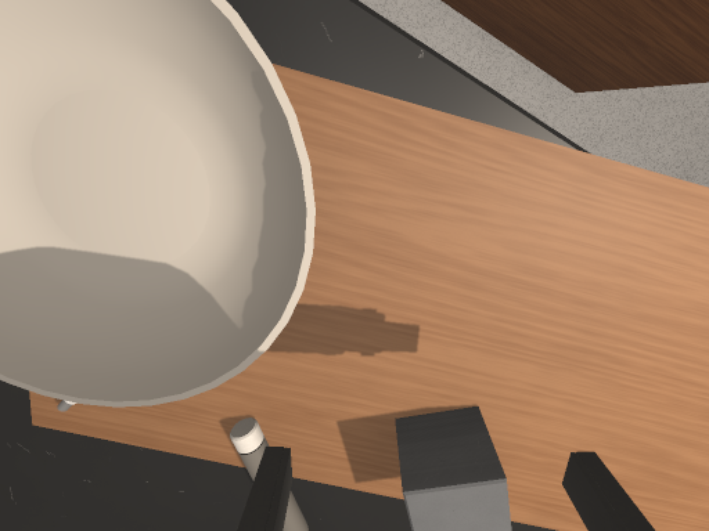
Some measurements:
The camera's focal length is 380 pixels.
Q1. Would you say the marker at pixel [251, 454] sits under 40cm away from the camera?
a) Yes
b) No
A1. a

Q2. Looking at this photo, is point [119, 7] or the bowl at pixel [144, 199] farther from where the picture was taken?
a) point [119, 7]
b) the bowl at pixel [144, 199]
A2. b

Q3. Depth reading at the block at pixel [452, 473]?
a) 17.3cm
b) 25.6cm
A3. a

Q4. Guess how far point [392, 137] is from the lens.
a) 25.7cm
b) 9.4cm
c) 15.6cm
A4. c

Q5. point [662, 163] vs point [295, 76], which is further away
a) point [662, 163]
b) point [295, 76]
A5. a

Q6. Tell me how far into the scene point [18, 266] sits, measured from the camera.
a) 8.3cm
b) 16.8cm
c) 11.8cm
d) 23.9cm
A6. b

